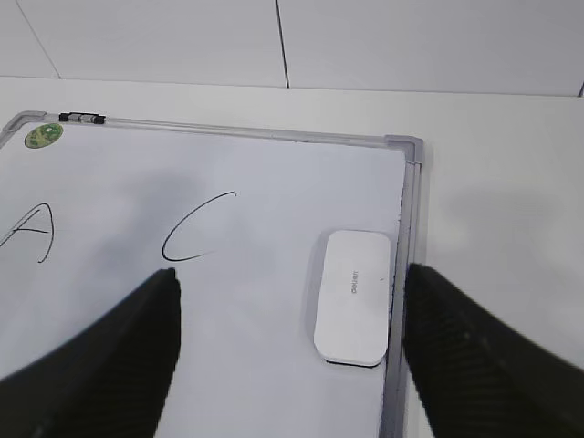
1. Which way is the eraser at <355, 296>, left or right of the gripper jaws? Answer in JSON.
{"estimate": "right"}
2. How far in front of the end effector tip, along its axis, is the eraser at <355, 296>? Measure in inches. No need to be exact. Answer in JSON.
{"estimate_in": 9}
